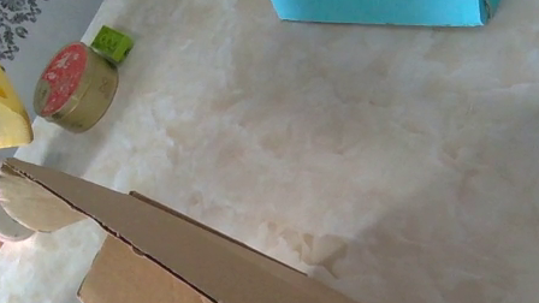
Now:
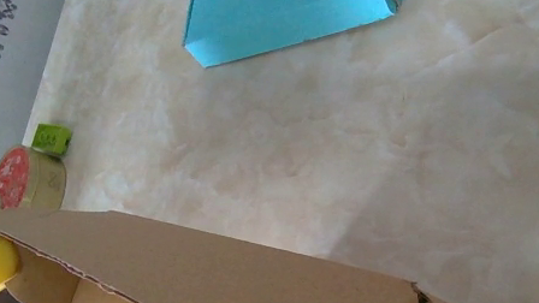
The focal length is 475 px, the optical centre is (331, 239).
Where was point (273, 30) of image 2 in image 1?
[360, 5]
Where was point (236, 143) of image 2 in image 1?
[292, 104]
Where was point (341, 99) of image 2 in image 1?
[406, 93]
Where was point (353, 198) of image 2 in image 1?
[390, 193]
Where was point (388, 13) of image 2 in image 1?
[477, 22]
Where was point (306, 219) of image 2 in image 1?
[340, 199]
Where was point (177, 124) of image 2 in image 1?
[239, 67]
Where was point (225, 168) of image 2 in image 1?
[275, 126]
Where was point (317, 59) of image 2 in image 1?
[394, 46]
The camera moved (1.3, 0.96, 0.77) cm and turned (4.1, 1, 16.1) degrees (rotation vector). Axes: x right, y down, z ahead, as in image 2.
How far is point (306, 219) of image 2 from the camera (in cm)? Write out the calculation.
Match in image 1: (340, 199)
Lens distortion: small
Corrected for the turn = (340, 199) rotated by (-4.1, -1, -16.1) degrees = (325, 233)
Disparity in x = 325 - 306 = 19 px
Pixels from centre = 325 - 331 = -6 px
Depth = (focal length * move right - pixels from centre * move ahead) / disparity = (475 * 1.3 - (-6) * 0.77) / 19 = (617.5 - (-4.62)) / 19 = 622.12 / 19 = 32.7 cm
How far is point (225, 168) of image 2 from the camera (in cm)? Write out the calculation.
Match in image 1: (275, 126)
Lens distortion: small
Corrected for the turn = (275, 126) rotated by (-4.1, -1, -16.1) degrees = (243, 181)
Disparity in x = 243 - 225 = 18 px
Pixels from centre = 243 - 331 = -88 px
Depth = (focal length * move right - pixels from centre * move ahead) / disparity = (475 * 1.3 - (-88) * 0.77) / 18 = (617.5 - (-67.76)) / 18 = 685.26 / 18 = 38.1 cm
